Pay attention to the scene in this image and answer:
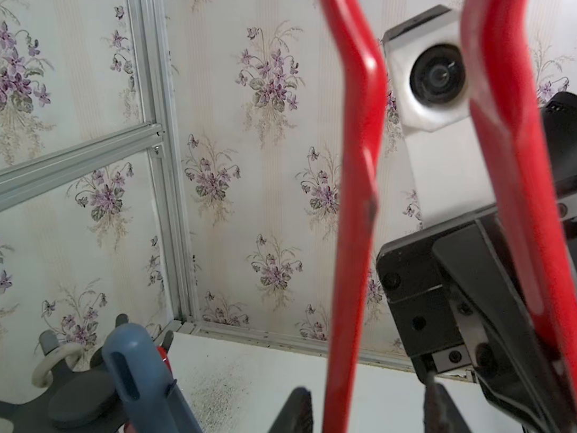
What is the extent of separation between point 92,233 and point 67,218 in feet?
0.174

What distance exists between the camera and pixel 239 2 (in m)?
0.620

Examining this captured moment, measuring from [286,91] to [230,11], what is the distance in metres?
0.149

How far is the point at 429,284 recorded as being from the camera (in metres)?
0.154

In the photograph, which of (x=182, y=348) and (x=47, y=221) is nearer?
(x=47, y=221)

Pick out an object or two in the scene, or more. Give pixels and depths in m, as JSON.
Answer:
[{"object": "grey hook crown", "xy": [78, 407], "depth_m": 0.198}]

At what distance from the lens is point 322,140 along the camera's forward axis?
2.184 ft

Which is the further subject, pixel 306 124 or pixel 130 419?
pixel 306 124

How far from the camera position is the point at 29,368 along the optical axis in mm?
605

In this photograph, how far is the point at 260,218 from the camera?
77.2 centimetres

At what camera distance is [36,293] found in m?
0.597

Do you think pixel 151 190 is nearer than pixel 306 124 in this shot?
No

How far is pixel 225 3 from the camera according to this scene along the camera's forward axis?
628 millimetres

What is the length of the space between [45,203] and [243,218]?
31.3 cm

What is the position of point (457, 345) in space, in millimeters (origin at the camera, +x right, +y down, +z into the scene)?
(79, 57, 156)

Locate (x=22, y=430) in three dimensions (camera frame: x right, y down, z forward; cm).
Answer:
(-11.6, 9.1, 19.9)

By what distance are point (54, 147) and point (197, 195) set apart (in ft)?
0.846

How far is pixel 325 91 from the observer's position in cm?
62.9
